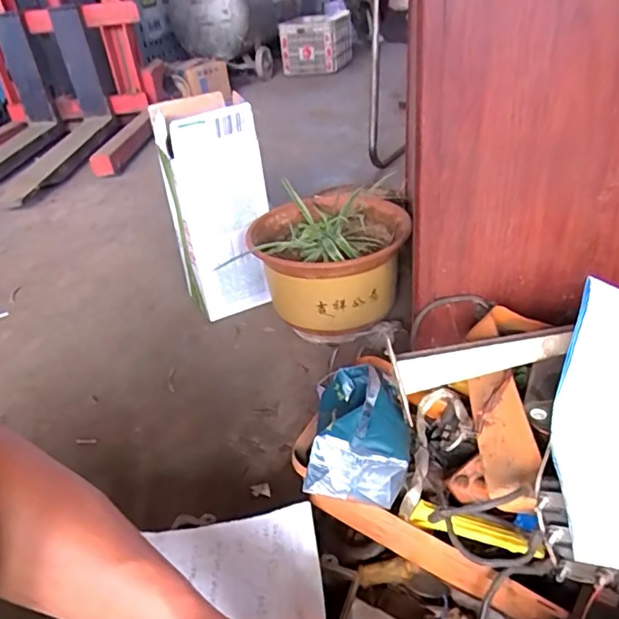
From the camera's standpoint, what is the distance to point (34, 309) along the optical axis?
116.6cm

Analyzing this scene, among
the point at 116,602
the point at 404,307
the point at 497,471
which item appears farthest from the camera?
the point at 404,307

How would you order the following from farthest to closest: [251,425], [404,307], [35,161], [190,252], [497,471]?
[35,161]
[404,307]
[190,252]
[251,425]
[497,471]

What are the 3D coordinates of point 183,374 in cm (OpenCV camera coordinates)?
(-22.2, 11.4, 93.4)

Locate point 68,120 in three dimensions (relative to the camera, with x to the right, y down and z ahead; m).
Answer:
(-1.125, -0.883, 2.477)

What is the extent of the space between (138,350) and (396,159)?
100.2 centimetres

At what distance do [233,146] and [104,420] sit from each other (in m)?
0.502

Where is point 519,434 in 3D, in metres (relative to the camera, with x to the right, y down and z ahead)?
(0.203, 0.121, 0.513)

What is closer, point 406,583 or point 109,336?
point 406,583

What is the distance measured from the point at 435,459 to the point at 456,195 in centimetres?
30.8

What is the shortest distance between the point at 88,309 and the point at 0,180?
1.138m

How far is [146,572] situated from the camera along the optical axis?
375 millimetres

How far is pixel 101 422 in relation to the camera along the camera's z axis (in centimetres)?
83.8

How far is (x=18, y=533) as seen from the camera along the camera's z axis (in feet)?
1.179

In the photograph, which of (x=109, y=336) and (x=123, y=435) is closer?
(x=123, y=435)

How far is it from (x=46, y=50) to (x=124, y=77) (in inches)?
14.48

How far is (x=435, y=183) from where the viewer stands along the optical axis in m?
0.610

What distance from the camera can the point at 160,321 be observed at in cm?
108.6

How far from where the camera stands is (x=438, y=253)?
2.143ft

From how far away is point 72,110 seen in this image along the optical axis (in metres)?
2.457

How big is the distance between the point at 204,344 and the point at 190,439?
0.806ft

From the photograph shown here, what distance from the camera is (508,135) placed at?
560mm

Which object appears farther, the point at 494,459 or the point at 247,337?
the point at 247,337
